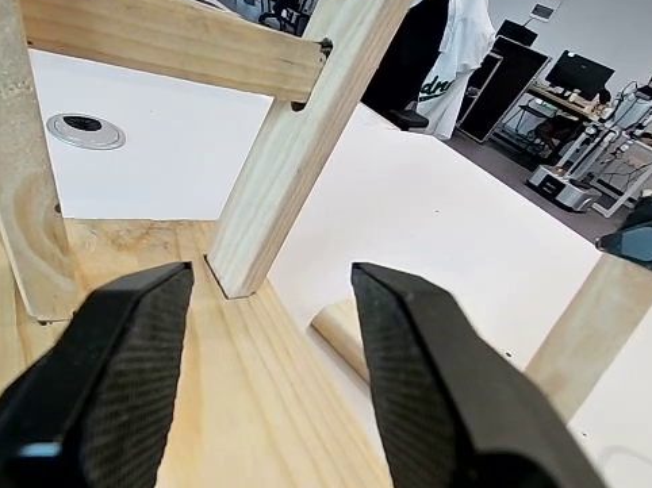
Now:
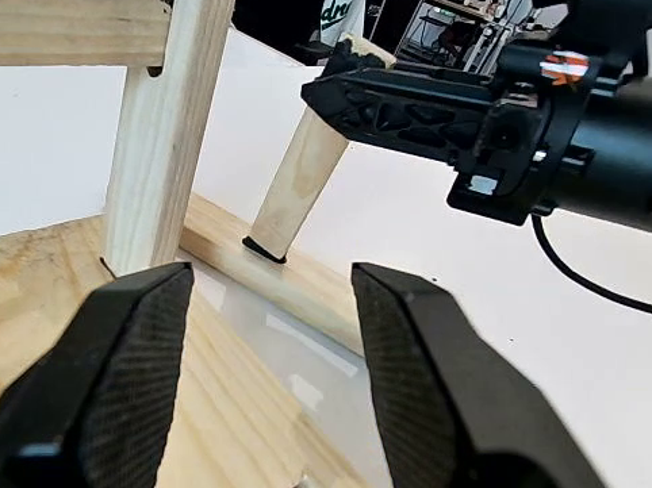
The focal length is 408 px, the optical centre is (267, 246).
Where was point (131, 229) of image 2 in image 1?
[241, 234]
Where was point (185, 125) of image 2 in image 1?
[312, 154]
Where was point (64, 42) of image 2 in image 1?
[240, 71]
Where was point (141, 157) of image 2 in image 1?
[266, 174]
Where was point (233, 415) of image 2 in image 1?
[300, 422]
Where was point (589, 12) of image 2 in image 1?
out of view
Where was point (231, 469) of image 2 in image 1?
[293, 469]
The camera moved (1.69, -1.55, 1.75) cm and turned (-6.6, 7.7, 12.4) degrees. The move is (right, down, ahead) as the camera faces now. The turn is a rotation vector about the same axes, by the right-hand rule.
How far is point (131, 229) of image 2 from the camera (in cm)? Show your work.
Same point in image 1: (241, 234)
Lens distortion: small
Corrected for the turn = (241, 234) rotated by (6.6, -7.7, -12.4) degrees = (178, 198)
Disparity in x = 178 - 131 = 47 px
Pixels from centre = 178 - 267 = -89 px
Depth = (focal length * move right - pixels from centre * move ahead) / disparity = (408 * 1.69 - (-89) * 1.75) / 47 = (689.52 - (-155.75)) / 47 = 845.27 / 47 = 18.0 cm
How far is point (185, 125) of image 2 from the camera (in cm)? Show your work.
Same point in image 1: (312, 154)
Lens distortion: small
Corrected for the turn = (312, 154) rotated by (6.6, -7.7, -12.4) degrees = (231, 102)
Disparity in x = 231 - 185 = 46 px
Pixels from centre = 231 - 267 = -36 px
Depth = (focal length * move right - pixels from centre * move ahead) / disparity = (408 * 1.69 - (-36) * 1.75) / 46 = (689.52 - (-63)) / 46 = 752.52 / 46 = 16.4 cm
